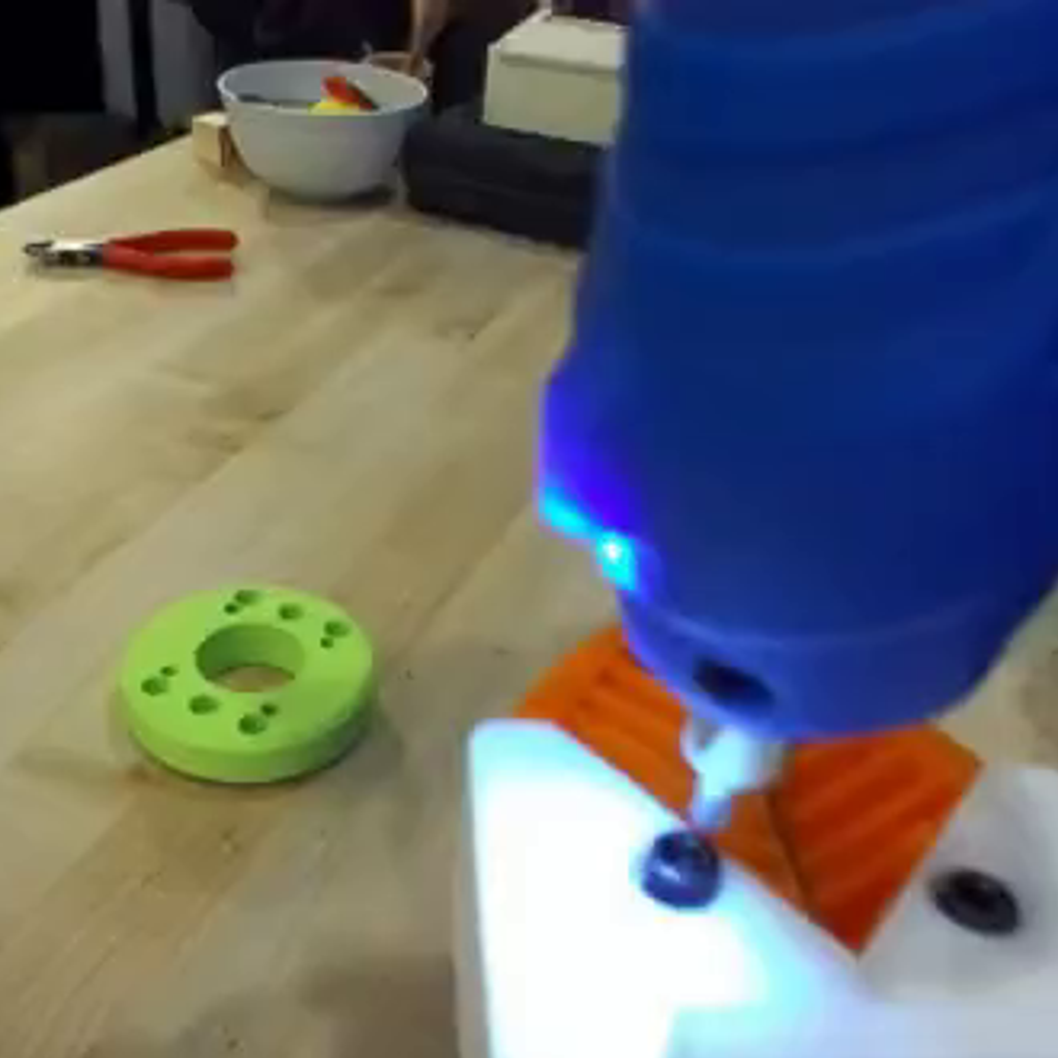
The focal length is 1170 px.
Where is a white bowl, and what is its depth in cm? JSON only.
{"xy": [319, 155], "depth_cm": 81.9}
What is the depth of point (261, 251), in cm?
77.8
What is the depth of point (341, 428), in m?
0.587
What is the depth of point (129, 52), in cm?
250.5
